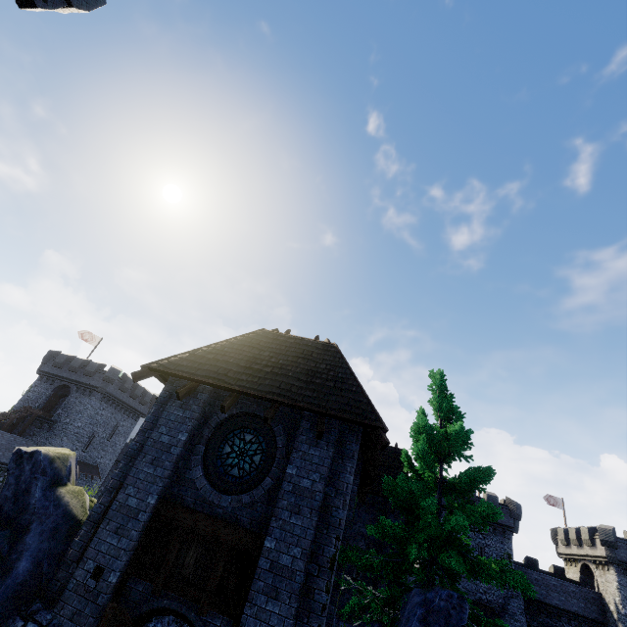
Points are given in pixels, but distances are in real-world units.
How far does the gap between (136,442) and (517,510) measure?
44.9 meters

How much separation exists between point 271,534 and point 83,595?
13.3ft

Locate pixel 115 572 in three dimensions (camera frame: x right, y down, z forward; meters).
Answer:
(-4.26, 5.57, 6.74)

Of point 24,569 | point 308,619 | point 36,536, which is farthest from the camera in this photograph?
point 36,536

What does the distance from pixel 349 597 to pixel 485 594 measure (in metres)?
29.6

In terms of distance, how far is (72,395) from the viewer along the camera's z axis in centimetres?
3903

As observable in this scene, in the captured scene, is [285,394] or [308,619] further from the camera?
[285,394]

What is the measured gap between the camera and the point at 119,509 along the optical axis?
24.4 ft

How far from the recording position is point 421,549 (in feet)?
26.0

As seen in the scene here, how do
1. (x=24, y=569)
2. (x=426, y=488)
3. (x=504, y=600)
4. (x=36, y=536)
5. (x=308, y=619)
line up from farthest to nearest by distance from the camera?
(x=504, y=600) > (x=426, y=488) > (x=36, y=536) > (x=24, y=569) > (x=308, y=619)

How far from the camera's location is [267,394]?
28.2 feet

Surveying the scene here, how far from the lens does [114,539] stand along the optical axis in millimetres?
7094

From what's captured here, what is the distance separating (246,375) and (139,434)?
10.6 feet

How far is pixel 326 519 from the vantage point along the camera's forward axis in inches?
282

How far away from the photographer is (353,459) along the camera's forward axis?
7859 mm

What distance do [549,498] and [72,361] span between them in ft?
225

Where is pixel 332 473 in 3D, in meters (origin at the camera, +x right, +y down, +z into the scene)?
(0.47, 3.93, 7.69)

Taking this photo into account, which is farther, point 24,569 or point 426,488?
point 426,488

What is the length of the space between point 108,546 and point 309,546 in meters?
4.52

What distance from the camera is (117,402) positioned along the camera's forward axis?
41.8 m

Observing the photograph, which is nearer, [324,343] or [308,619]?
[308,619]

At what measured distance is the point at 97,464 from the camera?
40.7 metres

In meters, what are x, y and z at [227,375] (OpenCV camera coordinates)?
(-2.53, 1.83, 9.24)
